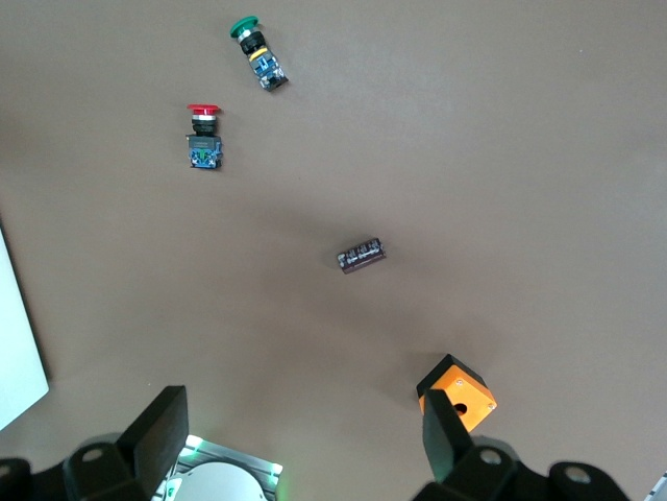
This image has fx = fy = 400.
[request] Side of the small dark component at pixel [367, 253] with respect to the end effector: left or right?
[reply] Looks like right.
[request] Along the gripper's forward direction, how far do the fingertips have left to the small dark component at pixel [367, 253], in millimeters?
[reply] About 380mm.
